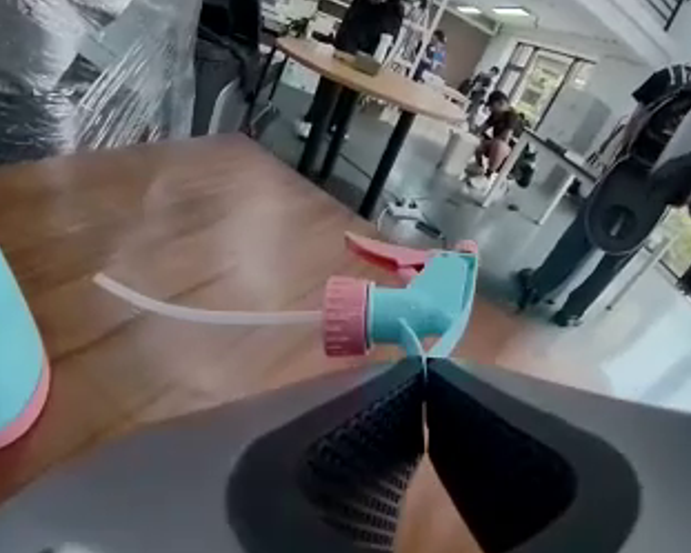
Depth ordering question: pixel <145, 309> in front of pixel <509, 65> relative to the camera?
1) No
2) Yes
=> 2
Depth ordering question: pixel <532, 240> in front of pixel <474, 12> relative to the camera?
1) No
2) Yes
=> 2
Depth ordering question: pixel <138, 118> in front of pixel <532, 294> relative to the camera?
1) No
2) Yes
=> 2
